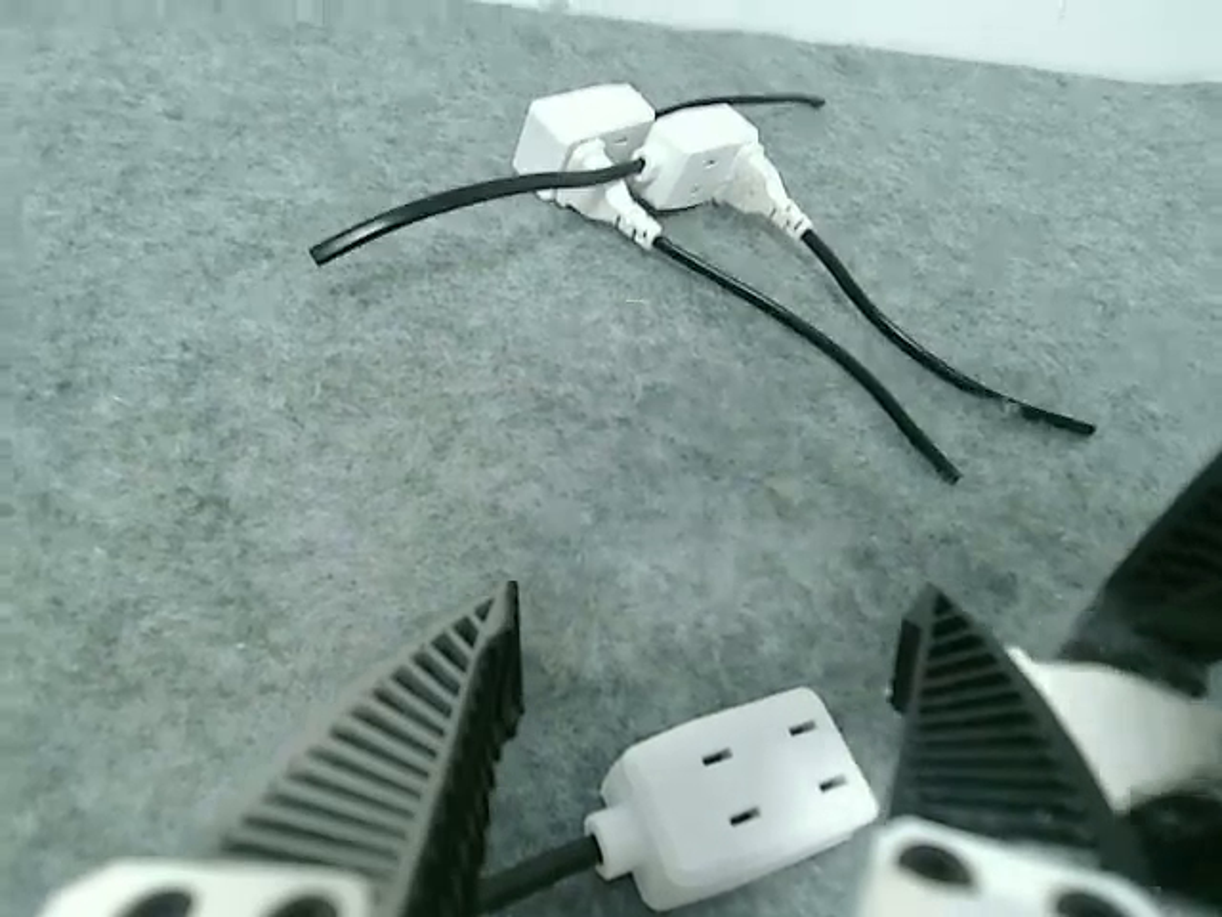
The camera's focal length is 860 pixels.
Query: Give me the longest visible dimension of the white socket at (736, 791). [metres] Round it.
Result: Somewhere around 0.06 m.
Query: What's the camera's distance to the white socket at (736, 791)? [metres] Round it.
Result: Roughly 0.17 m.
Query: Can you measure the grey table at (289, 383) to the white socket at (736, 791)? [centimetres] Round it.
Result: They're about 15 cm apart.
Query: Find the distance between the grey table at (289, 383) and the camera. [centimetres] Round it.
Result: Maybe 23 cm.
